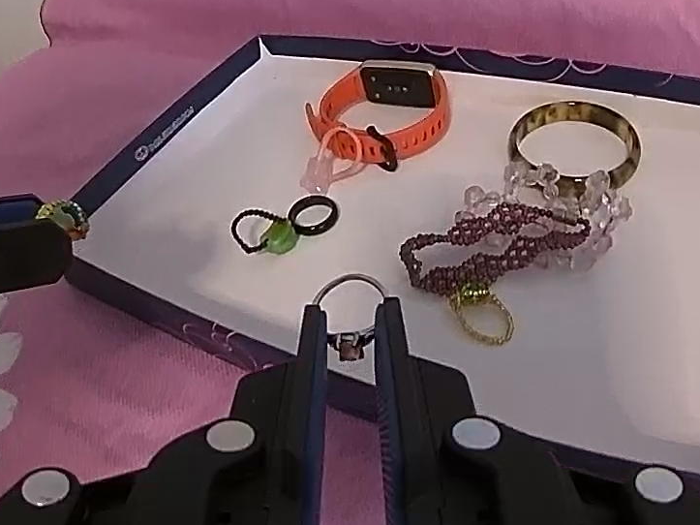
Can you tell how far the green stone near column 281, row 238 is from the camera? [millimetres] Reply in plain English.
About 247 millimeters.
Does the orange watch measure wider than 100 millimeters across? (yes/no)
No.
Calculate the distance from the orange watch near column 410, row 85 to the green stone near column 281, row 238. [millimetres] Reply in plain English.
approx 110 millimeters
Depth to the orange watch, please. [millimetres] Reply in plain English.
The orange watch sits about 303 millimeters away.
